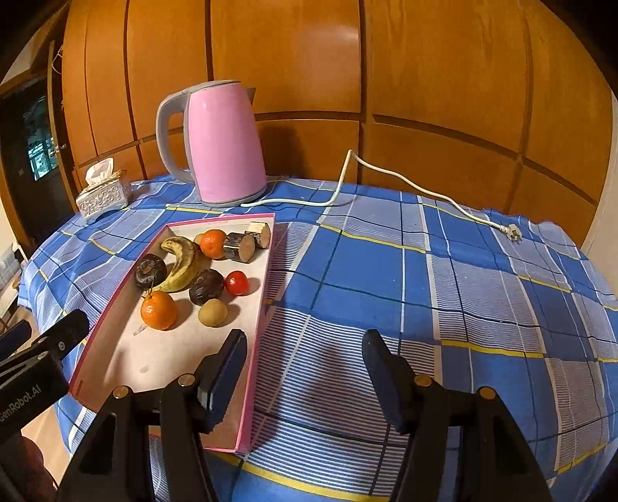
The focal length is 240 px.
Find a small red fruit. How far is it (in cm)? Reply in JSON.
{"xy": [236, 283], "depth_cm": 24.0}
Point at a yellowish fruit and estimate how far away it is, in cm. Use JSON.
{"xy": [213, 312], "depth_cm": 20.9}
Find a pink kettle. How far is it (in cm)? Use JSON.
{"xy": [222, 143], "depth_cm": 34.8}
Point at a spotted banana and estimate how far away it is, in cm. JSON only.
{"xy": [180, 263], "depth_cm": 26.2}
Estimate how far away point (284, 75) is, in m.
0.39
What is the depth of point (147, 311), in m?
0.20
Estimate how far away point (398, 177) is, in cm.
47.0
